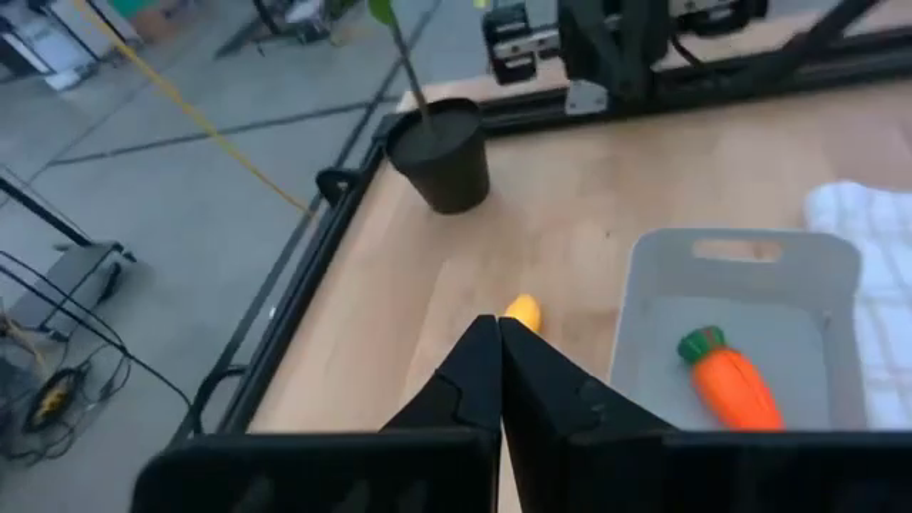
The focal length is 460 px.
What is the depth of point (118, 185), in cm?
319.2
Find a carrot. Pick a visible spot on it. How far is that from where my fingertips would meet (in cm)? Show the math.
Where the fingertips would meet: pixel (502, 341), depth ~ 11.0 cm
Carrot: pixel (730, 385), depth ~ 29.8 cm
Ahead = object depth - fingertip depth = 29.8 - 11.0 = 18.8 cm
Right of the fingertips ~ 16.6 cm
Down from the fingertips ~ 6.2 cm
Straight-line distance = sqrt(ahead**2 + right**2 + down**2) = sqrt(18.8**2 + 16.6**2 + 6.2**2) = 25.8 cm
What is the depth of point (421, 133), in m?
0.525
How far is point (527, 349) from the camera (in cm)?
8.6
